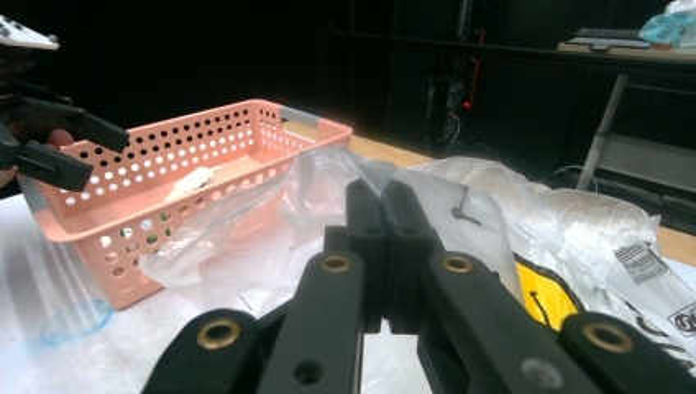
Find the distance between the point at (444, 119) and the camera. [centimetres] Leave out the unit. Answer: 194.0
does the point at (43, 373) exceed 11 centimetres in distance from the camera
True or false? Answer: True.
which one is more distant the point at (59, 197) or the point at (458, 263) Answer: point at (59, 197)
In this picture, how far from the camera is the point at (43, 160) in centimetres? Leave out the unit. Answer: 24.6
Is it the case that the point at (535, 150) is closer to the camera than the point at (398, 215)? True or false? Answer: False.
